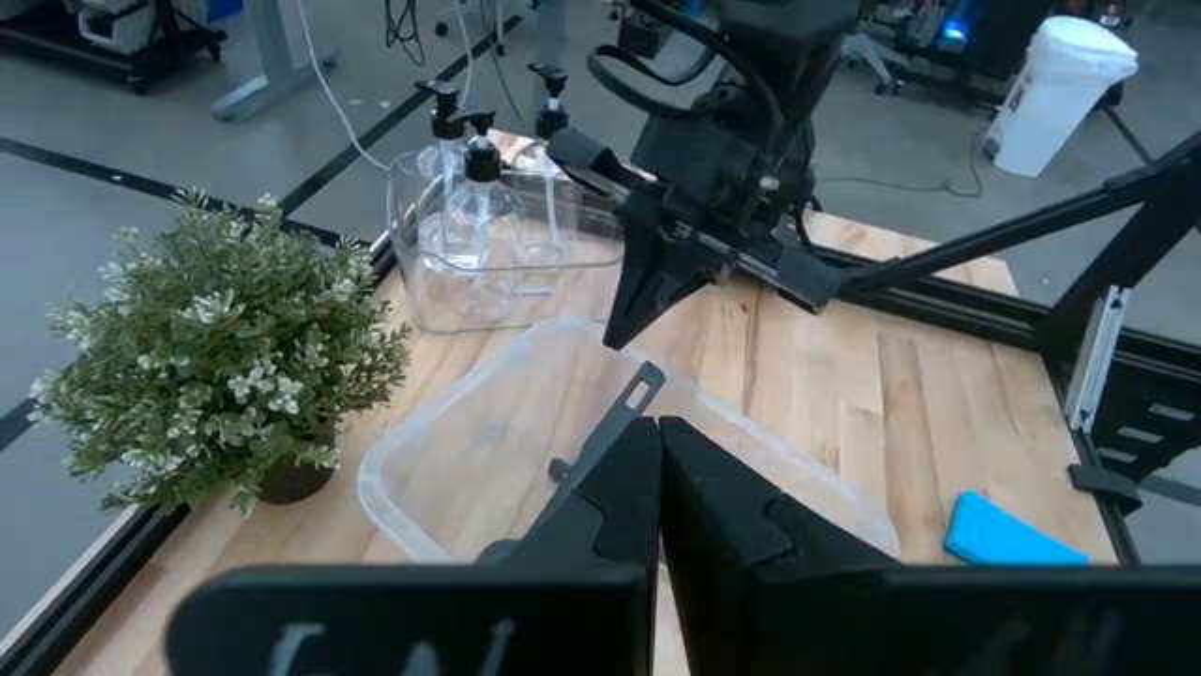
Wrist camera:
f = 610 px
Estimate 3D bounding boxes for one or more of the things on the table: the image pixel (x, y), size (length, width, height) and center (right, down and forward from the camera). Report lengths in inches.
potted green plant: [229, 348]; [6.8, 5.5, 8.3]; [-8.4, 1.7, 15.2] in

